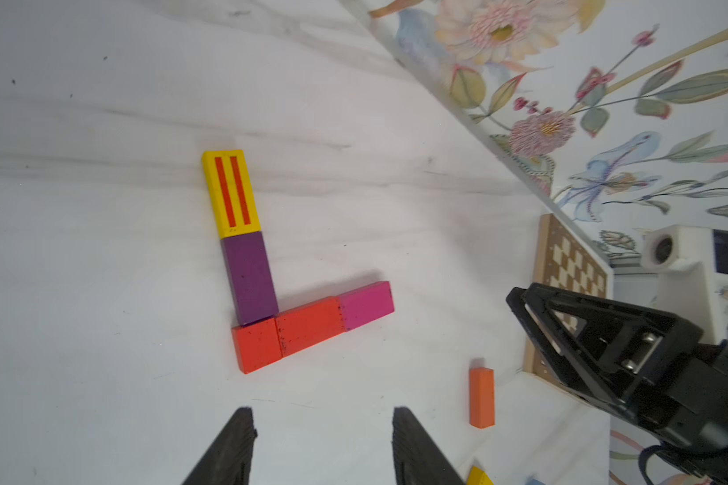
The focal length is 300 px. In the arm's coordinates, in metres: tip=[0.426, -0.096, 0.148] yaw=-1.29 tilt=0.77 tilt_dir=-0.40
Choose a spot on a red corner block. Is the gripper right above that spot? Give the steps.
Red corner block: pixel (256, 344)
Going straight down, the gripper lands at: (223, 351)
Gap right in the picture: about 0.019 m
Gap up in the picture: about 0.005 m
Picture right, in the arm's axes = (cos(yaw), sin(yaw)) = (cos(-1.29), sin(-1.29)) = (0.277, -0.961)
Picture up, in the arm's axes = (-sin(yaw), cos(yaw)) = (0.961, 0.277)
Move = gap right * picture right + gap up * picture up = 0.019 * (0.277, -0.961) + 0.005 * (0.961, 0.277) = (0.010, -0.017) m
New position = tip + move = (0.426, -0.096) + (0.010, -0.017) = (0.436, -0.113) m
Distance to move = sqrt(0.010^2 + (-0.017)^2) = 0.01972 m
Lined up (within 0.02 m)? 0.01972 < 0.02, so yes
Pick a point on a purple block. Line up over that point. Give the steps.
Purple block: pixel (249, 277)
Going straight down, the gripper lands at: (223, 351)
Gap right in the picture: about 0.013 m
Gap up in the picture: about 0.050 m
Picture right, in the arm's axes = (cos(yaw), sin(yaw)) = (cos(-1.29), sin(-1.29)) = (0.277, -0.961)
Picture up, in the arm's axes = (-sin(yaw), cos(yaw)) = (0.961, 0.277)
Move = gap right * picture right + gap up * picture up = 0.013 * (0.277, -0.961) + 0.050 * (0.961, 0.277) = (0.052, 0.001) m
New position = tip + move = (0.426, -0.096) + (0.052, 0.001) = (0.478, -0.095) m
Distance to move = sqrt(0.052^2 + 0.001^2) = 0.052 m
Lined up before moving (within 0.02 m)? 0.052 >= 0.02, so no
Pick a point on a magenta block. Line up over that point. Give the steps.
Magenta block: pixel (366, 305)
Going straight down, the gripper lands at: (223, 351)
Gap right in the picture: about 0.119 m
Gap up in the picture: about 0.028 m
Picture right, in the arm's axes = (cos(yaw), sin(yaw)) = (cos(-1.29), sin(-1.29)) = (0.277, -0.961)
Picture up, in the arm's axes = (-sin(yaw), cos(yaw)) = (0.961, 0.277)
Move = gap right * picture right + gap up * picture up = 0.119 * (0.277, -0.961) + 0.028 * (0.961, 0.277) = (0.060, -0.107) m
New position = tip + move = (0.426, -0.096) + (0.060, -0.107) = (0.486, -0.203) m
Distance to move = sqrt(0.060^2 + (-0.107)^2) = 0.123 m
Lined up before moving (within 0.02 m)? 0.123 >= 0.02, so no
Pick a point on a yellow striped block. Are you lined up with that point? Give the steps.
Yellow striped block: pixel (230, 192)
Going straight down, the gripper lands at: (223, 351)
Gap right in the picture: about -0.002 m
Gap up in the picture: about 0.106 m
Picture right, in the arm's axes = (cos(yaw), sin(yaw)) = (cos(-1.29), sin(-1.29)) = (0.277, -0.961)
Picture up, in the arm's axes = (-sin(yaw), cos(yaw)) = (0.961, 0.277)
Move = gap right * picture right + gap up * picture up = -0.002 * (0.277, -0.961) + 0.106 * (0.961, 0.277) = (0.101, 0.031) m
New position = tip + move = (0.426, -0.096) + (0.101, 0.031) = (0.527, -0.065) m
Distance to move = sqrt(0.101^2 + 0.031^2) = 0.106 m
Lined up (within 0.02 m)? 0.106 >= 0.02, so no
